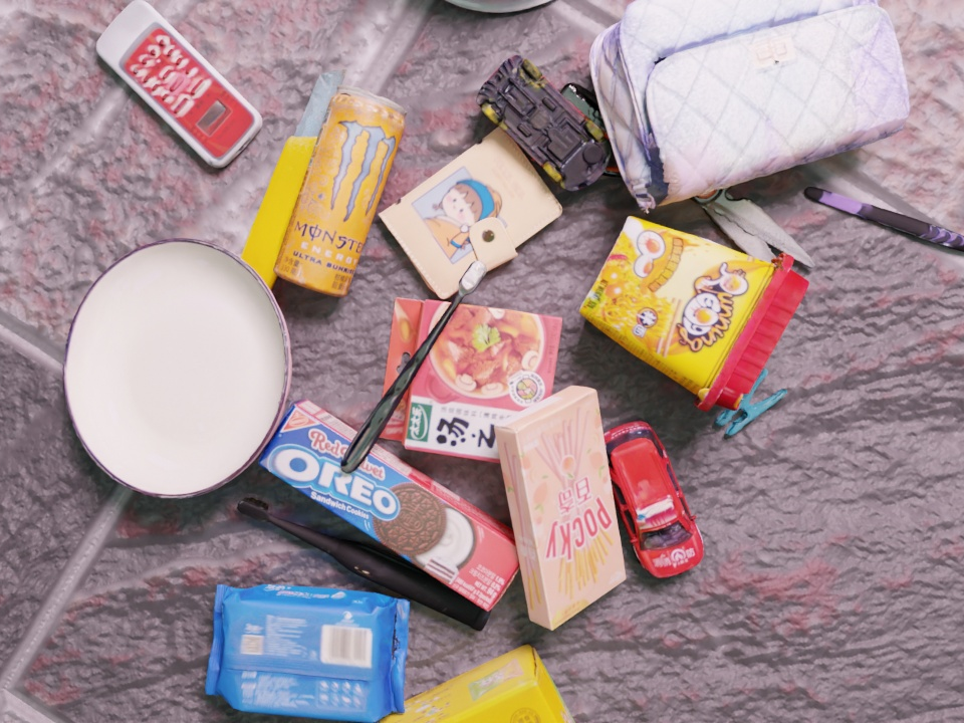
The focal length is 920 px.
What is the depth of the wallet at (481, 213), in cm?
69.2
